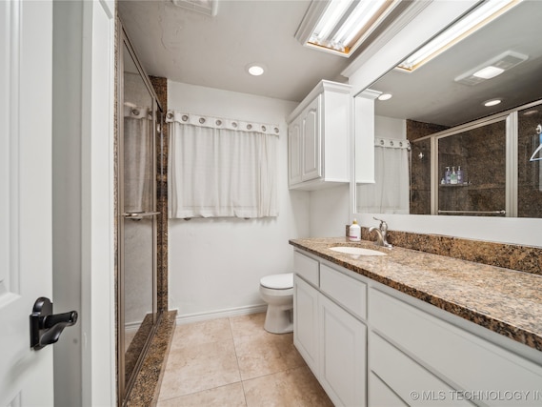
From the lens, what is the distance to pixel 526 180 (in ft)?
2.64

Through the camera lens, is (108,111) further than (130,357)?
No

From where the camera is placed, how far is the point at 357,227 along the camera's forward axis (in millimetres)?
1664

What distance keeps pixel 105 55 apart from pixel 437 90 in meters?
1.61

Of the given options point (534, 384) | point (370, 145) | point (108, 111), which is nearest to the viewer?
point (534, 384)

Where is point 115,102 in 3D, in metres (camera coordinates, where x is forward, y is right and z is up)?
(0.98, -0.68, 0.45)

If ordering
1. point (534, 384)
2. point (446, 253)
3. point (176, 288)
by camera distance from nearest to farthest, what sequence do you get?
point (534, 384) → point (446, 253) → point (176, 288)

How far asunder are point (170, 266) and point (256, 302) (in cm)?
97

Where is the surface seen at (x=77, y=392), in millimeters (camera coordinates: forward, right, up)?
(717, -620, -608)

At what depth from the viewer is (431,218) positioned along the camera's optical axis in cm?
119

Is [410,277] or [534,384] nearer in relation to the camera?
[534,384]

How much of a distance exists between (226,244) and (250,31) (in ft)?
6.06

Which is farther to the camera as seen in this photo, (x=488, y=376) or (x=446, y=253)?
(x=446, y=253)

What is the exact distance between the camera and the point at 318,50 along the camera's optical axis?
166 cm

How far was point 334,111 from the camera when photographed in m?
1.78

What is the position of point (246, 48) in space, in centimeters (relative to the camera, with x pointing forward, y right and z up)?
(167, -19, 121)

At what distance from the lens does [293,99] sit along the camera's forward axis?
2.45 meters

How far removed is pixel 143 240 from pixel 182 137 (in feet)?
3.53

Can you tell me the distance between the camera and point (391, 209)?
4.91 feet

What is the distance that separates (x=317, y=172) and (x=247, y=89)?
47.9 inches

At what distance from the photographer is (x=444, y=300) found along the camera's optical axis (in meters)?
0.57

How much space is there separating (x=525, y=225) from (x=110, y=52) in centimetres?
181

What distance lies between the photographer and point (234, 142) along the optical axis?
89.0 inches
